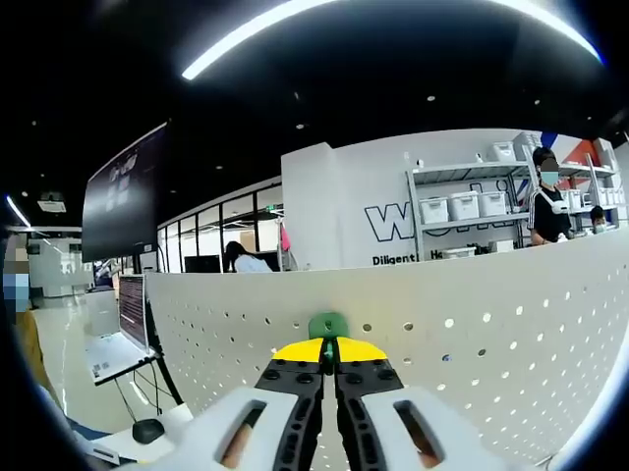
[request] What is the distance between the camera and the green hook located at (326, 325)? Give it in meters. Leave out the unit.
[reply] 0.12
[request] What is the distance between the camera and pixel (250, 240)? Give it in meters. Leave out the unit.
[reply] 3.85
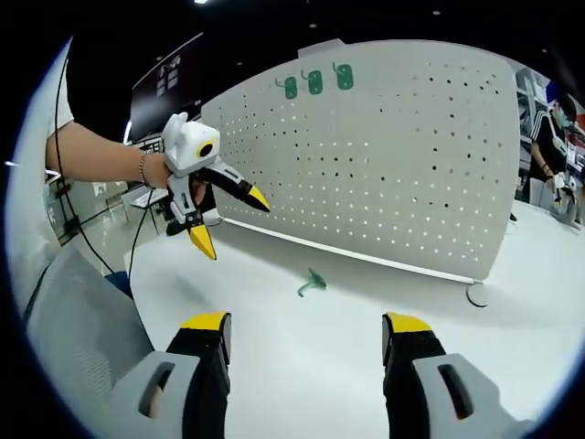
[request] What is the distance between the camera and the wall screen located at (164, 88)? Give it in meters. Leave out the unit.
[reply] 0.52
[request] What is the distance between the camera and pixel (184, 95)? Give it in meters. Leave out the unit.
[reply] 0.52
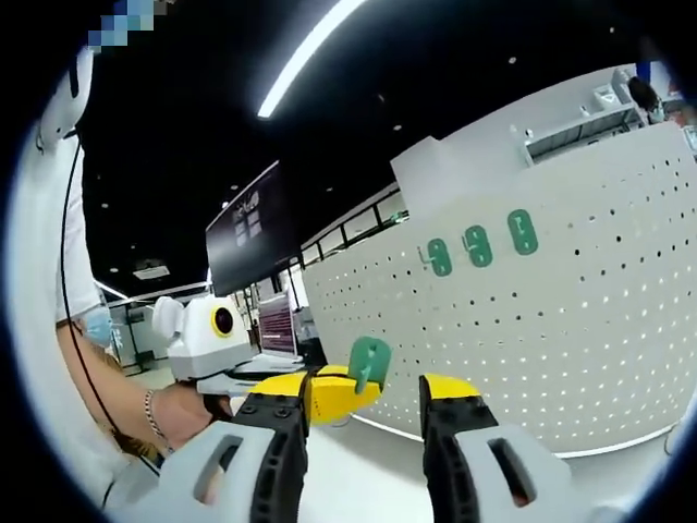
[request] What is the distance between the camera and pixel (231, 189)? Give it in meters. Leave out the unit.
[reply] 2.73
[request] What is the distance between the camera and pixel (368, 465)? Give it in meters. Leave out the unit.
[reply] 0.29
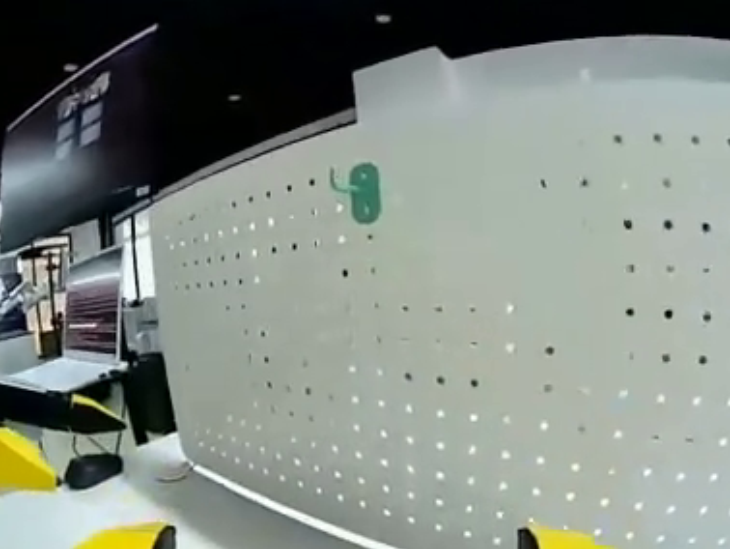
[request] What is the distance between the camera and the laptop located at (66, 372)? Give it in meters. Leave out the unit.
[reply] 0.68
[request] What is the distance between the camera and pixel (564, 316)? Give it in meters. Leave out the unit.
[reply] 0.23
